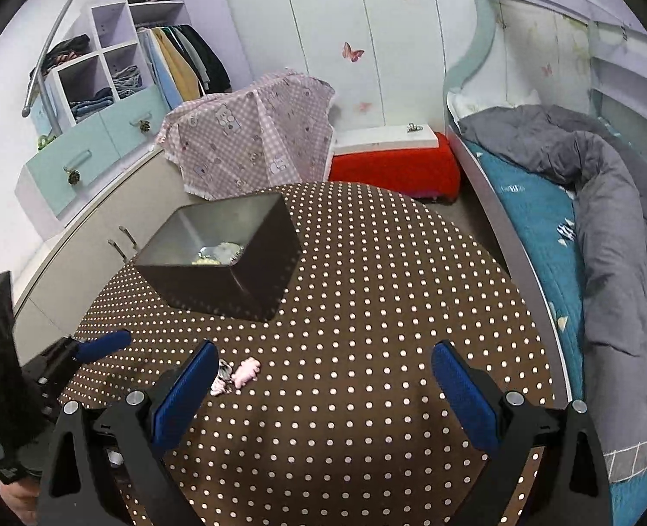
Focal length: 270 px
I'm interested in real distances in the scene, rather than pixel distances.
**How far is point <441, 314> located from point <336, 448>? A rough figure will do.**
My estimate is 121 mm.

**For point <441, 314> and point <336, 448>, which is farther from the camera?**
Point <441, 314> sits farther back.

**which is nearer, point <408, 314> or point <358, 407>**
Looks like point <358, 407>.

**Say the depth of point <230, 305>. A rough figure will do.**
It's about 209 mm away.

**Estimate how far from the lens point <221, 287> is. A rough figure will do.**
Depth: 192 mm.

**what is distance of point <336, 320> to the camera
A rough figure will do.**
Somewhere near 203 mm.

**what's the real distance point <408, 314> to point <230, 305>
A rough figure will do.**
The distance is about 142 mm.

